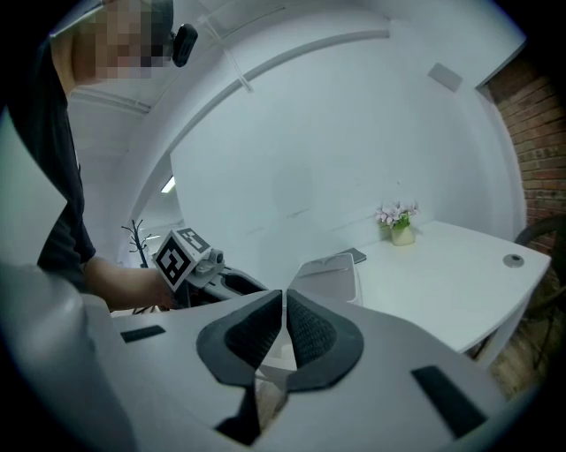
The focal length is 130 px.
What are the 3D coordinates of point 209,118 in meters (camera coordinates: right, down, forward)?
(-0.611, -0.873, 0.836)

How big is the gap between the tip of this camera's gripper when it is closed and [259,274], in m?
0.848

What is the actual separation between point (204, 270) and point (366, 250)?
0.670 m

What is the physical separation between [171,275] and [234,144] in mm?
909

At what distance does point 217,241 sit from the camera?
0.966 metres

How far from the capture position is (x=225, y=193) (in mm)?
874

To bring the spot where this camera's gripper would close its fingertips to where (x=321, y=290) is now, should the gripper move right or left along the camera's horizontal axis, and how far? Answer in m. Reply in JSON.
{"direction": "right", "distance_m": 0.102}

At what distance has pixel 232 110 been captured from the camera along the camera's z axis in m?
0.764

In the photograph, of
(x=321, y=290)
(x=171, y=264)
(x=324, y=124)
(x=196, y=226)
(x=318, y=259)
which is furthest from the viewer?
(x=196, y=226)

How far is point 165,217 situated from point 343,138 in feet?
16.828

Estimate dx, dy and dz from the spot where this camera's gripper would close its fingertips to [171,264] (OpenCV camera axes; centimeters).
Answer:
(-15.6, 0.5, 4.9)

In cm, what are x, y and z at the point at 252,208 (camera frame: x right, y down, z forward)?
(-19.6, -10.2, 82.2)

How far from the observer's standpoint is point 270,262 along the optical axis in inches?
33.11

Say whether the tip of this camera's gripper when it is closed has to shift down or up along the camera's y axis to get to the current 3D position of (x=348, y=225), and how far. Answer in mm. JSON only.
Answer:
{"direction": "up", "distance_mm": 49}

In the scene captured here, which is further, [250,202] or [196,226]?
[196,226]

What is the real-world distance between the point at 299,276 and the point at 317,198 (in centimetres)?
42.6

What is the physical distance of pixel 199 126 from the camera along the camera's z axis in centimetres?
87.8

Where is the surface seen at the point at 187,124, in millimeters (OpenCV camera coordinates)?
(-859, -891, 861)

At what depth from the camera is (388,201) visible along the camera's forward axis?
0.572 m

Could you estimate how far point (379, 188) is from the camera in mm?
578

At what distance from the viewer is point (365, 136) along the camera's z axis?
21.86 inches

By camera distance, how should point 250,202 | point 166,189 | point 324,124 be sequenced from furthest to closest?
1. point 166,189
2. point 250,202
3. point 324,124

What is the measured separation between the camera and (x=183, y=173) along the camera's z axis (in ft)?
3.285

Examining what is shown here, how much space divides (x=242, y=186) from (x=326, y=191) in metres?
0.517

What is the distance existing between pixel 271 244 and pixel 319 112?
2.716 ft

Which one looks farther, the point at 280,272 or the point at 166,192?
the point at 166,192

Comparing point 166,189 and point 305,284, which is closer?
point 305,284
